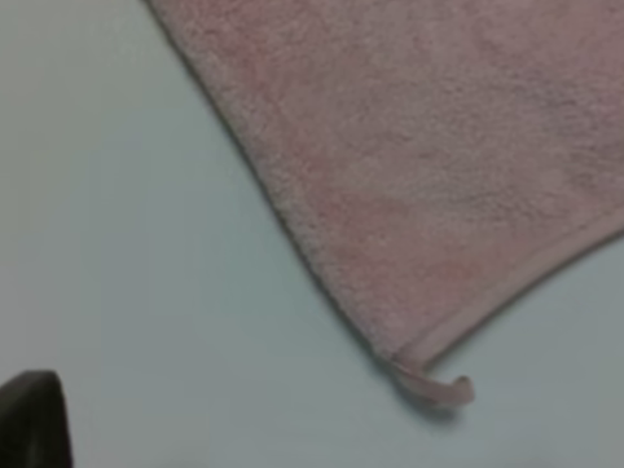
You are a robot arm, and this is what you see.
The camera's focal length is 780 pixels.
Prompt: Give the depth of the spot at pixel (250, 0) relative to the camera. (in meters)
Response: 0.198 meters

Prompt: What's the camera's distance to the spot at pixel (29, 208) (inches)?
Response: 8.4 inches

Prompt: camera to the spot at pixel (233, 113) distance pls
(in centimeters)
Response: 20.3 centimeters

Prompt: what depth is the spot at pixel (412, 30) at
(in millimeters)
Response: 200 millimeters

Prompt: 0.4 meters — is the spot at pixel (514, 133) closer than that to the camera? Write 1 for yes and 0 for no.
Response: 1

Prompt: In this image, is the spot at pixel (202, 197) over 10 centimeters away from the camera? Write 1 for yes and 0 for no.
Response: 1

